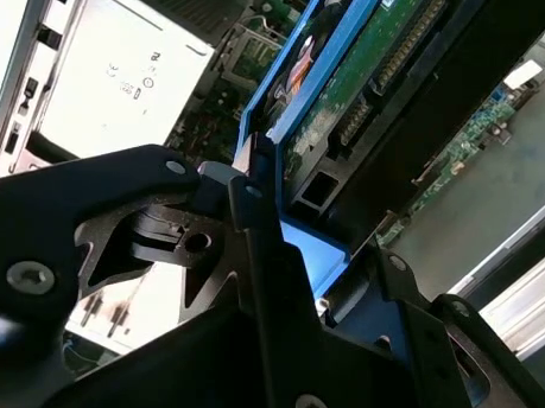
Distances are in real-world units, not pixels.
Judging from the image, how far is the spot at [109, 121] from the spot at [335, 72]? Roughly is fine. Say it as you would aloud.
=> Two hundred ten millimetres.
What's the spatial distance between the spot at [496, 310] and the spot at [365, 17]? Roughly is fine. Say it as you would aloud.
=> Five hundred thirty-six millimetres.
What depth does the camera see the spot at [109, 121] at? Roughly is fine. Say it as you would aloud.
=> Three hundred seven millimetres.
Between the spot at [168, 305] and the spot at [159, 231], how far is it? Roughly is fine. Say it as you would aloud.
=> Five hundred eighteen millimetres.
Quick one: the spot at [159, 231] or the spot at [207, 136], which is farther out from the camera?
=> The spot at [207, 136].
